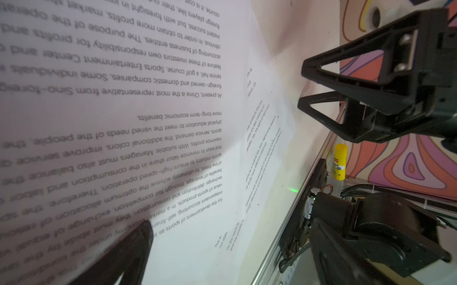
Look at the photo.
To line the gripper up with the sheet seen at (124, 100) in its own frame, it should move 5.3 cm left and 6.8 cm up.
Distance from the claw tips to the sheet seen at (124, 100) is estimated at 8.9 cm.
